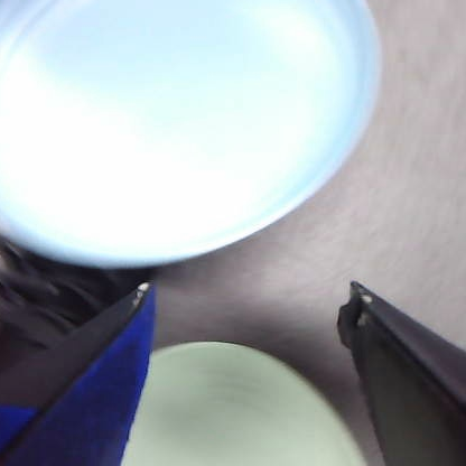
Give the straight-line distance between the green plate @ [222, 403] and the tool tip.
=> ~20.6 cm
